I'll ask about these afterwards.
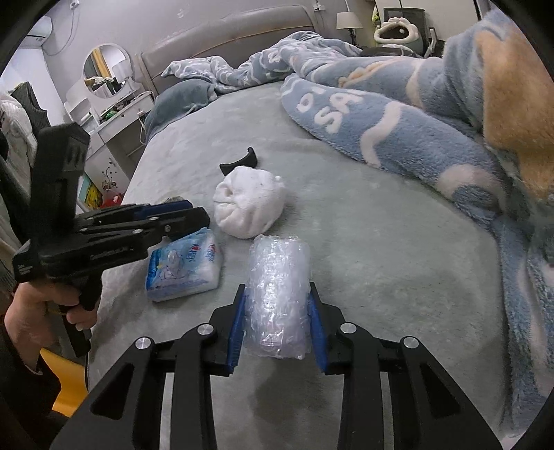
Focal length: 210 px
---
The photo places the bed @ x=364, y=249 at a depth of 144 mm.
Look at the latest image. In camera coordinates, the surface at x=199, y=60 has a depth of 942 mm.
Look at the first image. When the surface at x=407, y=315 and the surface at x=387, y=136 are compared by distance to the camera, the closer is the surface at x=407, y=315.
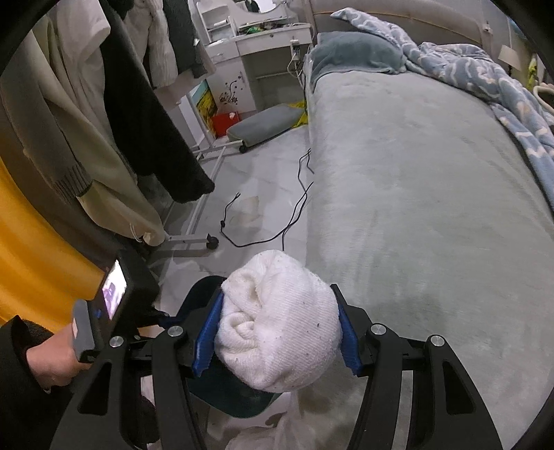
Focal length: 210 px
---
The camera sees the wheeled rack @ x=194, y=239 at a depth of 754 mm.
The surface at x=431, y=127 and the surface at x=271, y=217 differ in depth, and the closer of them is the surface at x=431, y=127.
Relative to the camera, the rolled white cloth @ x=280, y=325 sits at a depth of 76 mm.
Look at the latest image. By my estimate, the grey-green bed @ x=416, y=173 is 218 mm from the camera.
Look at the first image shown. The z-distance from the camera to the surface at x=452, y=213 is 135 mm.
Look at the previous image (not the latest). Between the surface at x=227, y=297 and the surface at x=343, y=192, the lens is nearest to the surface at x=227, y=297.
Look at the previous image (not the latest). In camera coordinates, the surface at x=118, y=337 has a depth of 146 mm.
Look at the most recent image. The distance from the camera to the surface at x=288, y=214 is 811 mm.
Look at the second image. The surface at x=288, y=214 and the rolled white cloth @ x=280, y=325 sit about 744 mm from each other.
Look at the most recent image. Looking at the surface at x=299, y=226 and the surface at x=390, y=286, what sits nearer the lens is the surface at x=390, y=286.
